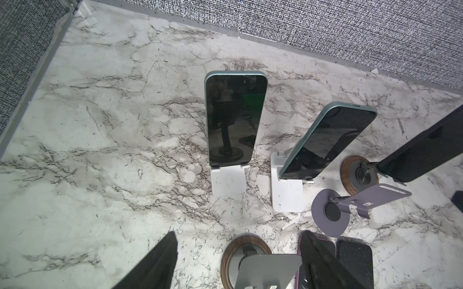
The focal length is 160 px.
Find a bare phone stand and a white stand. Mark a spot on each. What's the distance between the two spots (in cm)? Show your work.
Bare phone stand: at (330, 205), depth: about 32.7 cm
White stand: at (227, 177), depth: about 30.5 cm
Gap across the image: about 21.4 cm
Depth gap = 32.7 - 30.5 = 2.2 cm
Distance = sqrt(gap across the image^2 + depth gap^2) = sqrt(21.4^2 + 2.2^2) = 21.5 cm
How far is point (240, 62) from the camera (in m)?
0.39
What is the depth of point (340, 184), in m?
0.35
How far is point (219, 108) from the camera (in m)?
0.19
